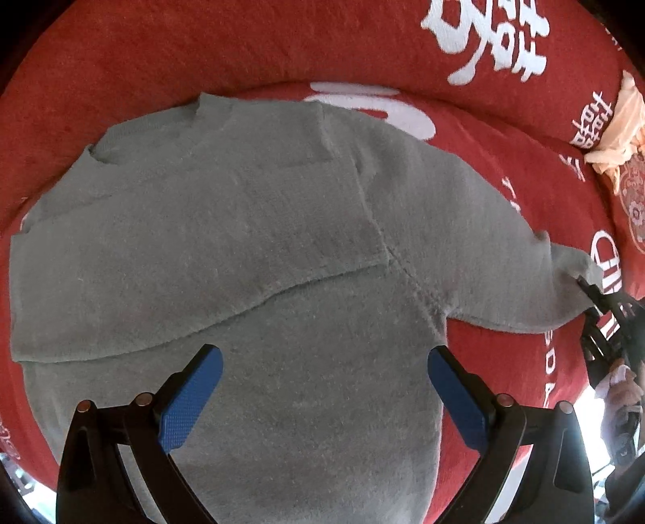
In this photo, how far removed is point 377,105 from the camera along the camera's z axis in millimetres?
199

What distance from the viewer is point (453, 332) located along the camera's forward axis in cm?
18.5

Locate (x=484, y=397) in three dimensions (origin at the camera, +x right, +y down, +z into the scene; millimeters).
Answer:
(56, 42, 66)

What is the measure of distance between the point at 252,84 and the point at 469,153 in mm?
228

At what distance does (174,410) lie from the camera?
0.064m

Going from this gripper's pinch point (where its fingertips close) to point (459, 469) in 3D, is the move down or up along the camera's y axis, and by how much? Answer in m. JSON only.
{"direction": "down", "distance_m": 0.150}

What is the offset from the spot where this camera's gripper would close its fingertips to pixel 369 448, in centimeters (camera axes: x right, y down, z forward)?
(3.4, 9.1, 1.7)

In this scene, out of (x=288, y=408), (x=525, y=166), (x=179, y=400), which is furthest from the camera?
(x=525, y=166)

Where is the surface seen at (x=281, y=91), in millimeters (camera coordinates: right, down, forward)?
(-40, -172, 184)

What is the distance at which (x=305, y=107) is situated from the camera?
186 mm

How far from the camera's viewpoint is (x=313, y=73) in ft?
0.551

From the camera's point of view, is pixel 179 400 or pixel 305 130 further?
pixel 305 130

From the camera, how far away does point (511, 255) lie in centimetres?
19.7

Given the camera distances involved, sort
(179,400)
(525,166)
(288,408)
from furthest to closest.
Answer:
(525,166) → (288,408) → (179,400)

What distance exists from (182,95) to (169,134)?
3.9 cm

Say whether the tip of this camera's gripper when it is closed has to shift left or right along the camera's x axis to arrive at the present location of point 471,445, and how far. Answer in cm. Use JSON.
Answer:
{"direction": "right", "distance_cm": 5.2}

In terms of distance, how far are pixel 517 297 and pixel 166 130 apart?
371mm

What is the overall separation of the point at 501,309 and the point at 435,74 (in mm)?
232

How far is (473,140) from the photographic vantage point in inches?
8.57

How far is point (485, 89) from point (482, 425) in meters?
0.303

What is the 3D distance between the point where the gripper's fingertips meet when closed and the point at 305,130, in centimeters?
16.7

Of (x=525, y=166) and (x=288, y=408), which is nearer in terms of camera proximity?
(x=288, y=408)

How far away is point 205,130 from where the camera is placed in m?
0.174

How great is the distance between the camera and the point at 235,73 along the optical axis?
14.2cm

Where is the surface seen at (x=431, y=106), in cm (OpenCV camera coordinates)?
(12.0, -19.0, 21.3)

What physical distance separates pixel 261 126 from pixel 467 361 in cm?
27.0

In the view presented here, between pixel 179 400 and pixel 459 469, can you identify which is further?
pixel 459 469
